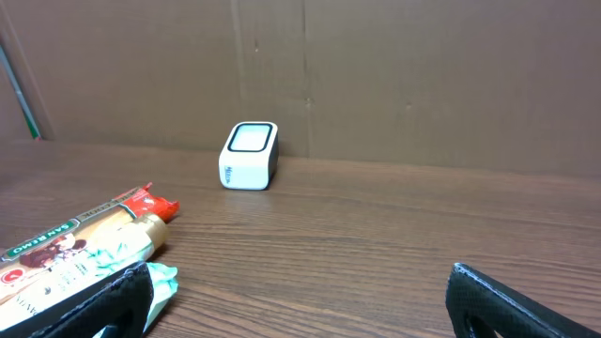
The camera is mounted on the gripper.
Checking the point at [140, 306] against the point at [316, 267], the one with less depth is the point at [140, 306].
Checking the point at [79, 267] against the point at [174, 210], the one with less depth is the point at [79, 267].
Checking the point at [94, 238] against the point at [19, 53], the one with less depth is the point at [94, 238].
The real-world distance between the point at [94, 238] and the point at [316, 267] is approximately 26.2 cm.
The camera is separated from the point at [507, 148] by 54.5 cm.
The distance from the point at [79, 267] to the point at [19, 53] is 79.8 cm.
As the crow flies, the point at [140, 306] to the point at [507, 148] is 62.8 cm.
